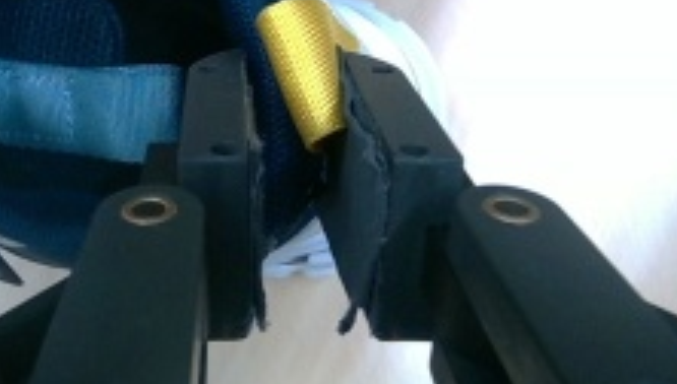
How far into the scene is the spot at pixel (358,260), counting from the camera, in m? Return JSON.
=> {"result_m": 0.096}
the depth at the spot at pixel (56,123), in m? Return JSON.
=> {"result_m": 0.132}
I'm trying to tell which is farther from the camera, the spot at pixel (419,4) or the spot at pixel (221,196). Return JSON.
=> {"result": "spot at pixel (419,4)"}
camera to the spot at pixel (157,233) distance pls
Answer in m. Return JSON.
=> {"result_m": 0.072}
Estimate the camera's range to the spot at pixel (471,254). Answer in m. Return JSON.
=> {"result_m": 0.077}
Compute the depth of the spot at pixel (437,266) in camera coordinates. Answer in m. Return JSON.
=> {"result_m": 0.090}
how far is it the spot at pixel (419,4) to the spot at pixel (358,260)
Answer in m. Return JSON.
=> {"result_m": 0.133}
